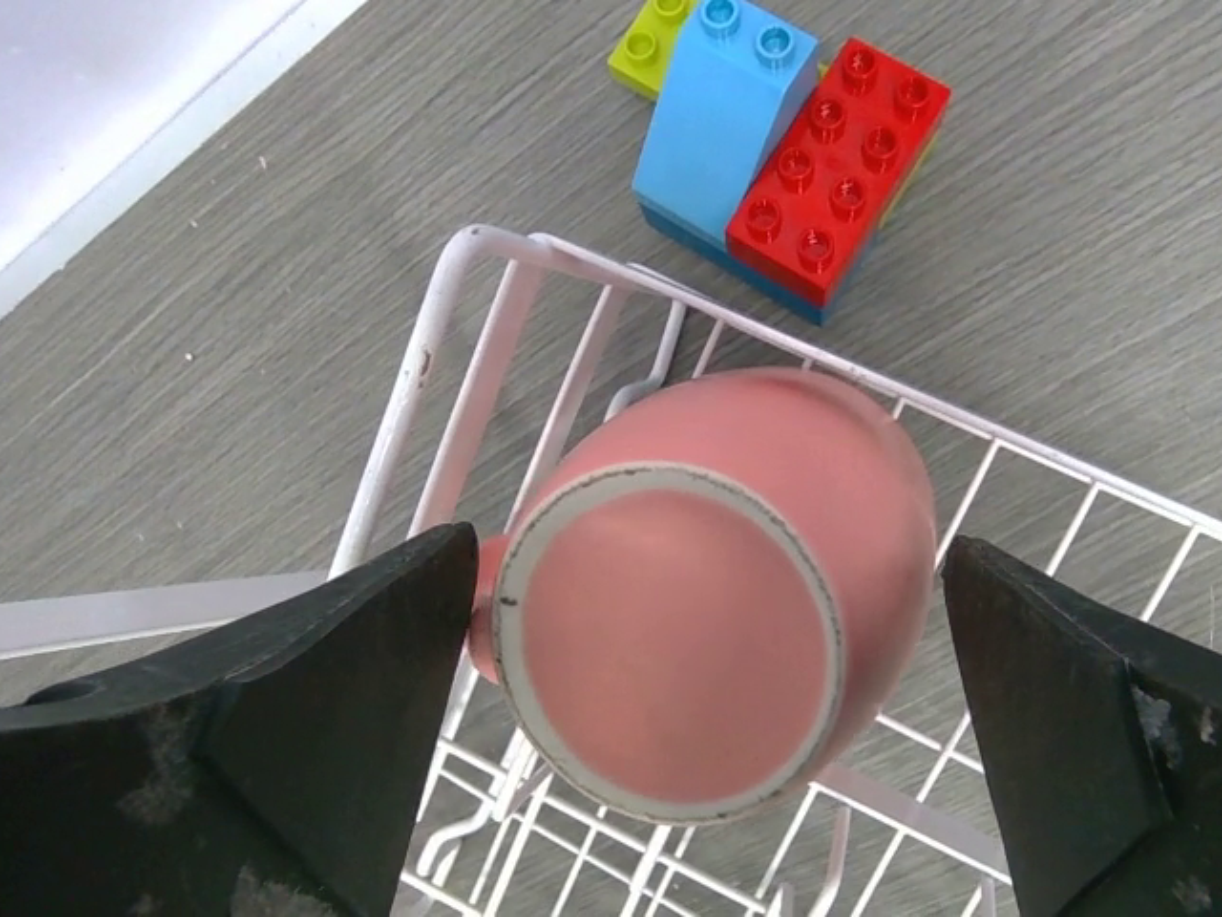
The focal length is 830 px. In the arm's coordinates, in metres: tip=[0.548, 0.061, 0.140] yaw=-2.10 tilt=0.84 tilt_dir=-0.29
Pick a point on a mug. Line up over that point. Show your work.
Mug: at (701, 610)
Where the gripper would land: (703, 554)
Error right in the picture ≈ 0.008 m
Error up in the picture ≈ -0.004 m
Picture right, in the arm's axes = (cos(yaw), sin(yaw)) = (cos(-2.10), sin(-2.10)) = (-0.505, -0.863)
Picture up, in the arm's axes = (-sin(yaw), cos(yaw)) = (0.863, -0.505)
Move = error right · picture right + error up · picture up = 0.008 · (-0.505, -0.863) + (-0.004) · (0.863, -0.505) = (-0.007, -0.005) m
Goal = tip + move = (0.548, 0.061) + (-0.007, -0.005) = (0.541, 0.056) m
Distance to move = √((-0.007)² + (-0.005)²) = 0.009 m
Lined up to begin with (within 0.02 m)? 0.009 < 0.02, so yes
